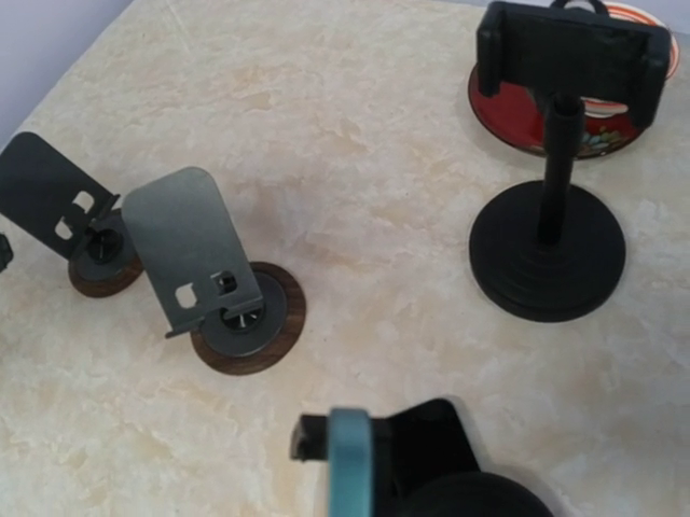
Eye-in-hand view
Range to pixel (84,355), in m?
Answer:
approximately 0.440 m
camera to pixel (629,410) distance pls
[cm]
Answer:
approximately 32.0 cm
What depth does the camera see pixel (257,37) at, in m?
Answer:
approximately 0.603 m
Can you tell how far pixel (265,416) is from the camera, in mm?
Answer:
approximately 378 mm
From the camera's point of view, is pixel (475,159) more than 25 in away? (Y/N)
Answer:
N
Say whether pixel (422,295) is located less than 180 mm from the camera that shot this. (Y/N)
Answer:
N
